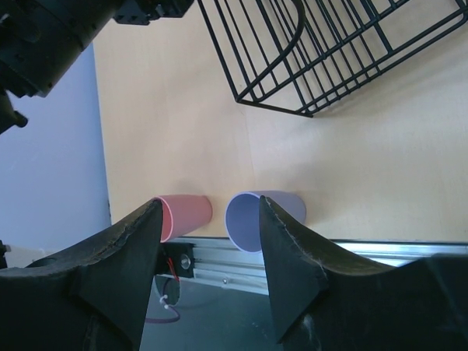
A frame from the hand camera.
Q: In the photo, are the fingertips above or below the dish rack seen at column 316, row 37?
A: below
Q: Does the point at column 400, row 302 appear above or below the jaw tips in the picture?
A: below
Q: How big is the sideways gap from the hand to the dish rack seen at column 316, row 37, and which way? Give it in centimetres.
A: right 14.0
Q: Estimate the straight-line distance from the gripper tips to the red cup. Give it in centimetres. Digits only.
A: 37.1
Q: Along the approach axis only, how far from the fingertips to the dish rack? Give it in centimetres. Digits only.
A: 32.5
